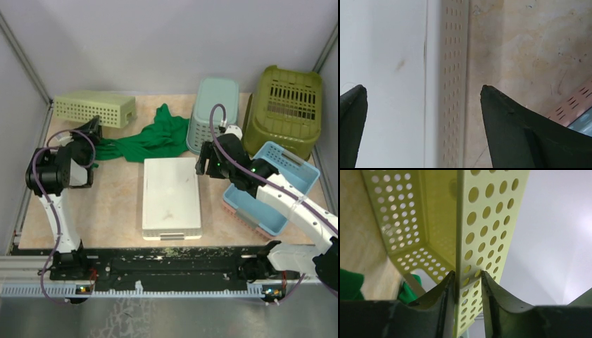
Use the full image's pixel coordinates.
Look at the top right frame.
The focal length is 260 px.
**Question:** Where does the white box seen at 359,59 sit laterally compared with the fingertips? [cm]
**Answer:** left by 7.0 cm

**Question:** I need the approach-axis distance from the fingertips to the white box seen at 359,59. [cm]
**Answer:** about 8.6 cm

